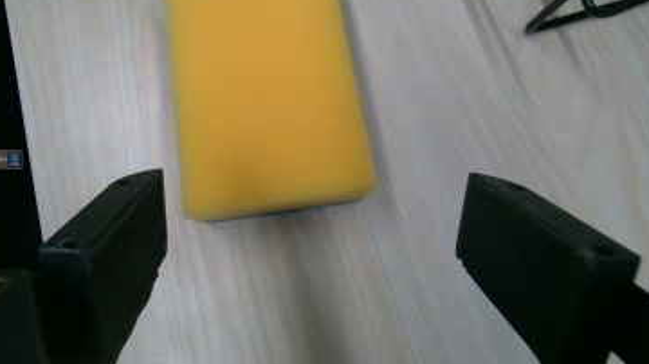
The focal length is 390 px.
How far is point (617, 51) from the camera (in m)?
0.178
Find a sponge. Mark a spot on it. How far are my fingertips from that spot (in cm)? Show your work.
Where the fingertips would meet: at (304, 184), depth ≈ 11.2 cm
Sponge: at (264, 72), depth ≈ 14.7 cm
Ahead = object depth - fingertip depth = 14.7 - 11.2 = 3.5 cm
Right of the fingertips ≈ -1.2 cm
Down from the fingertips ≈ -4.0 cm
Distance = √(ahead² + right² + down²) = √(3.5² + (-1.2)² + (-4.0)²) = 5.4 cm
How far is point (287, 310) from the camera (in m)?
0.162
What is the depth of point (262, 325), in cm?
16.1
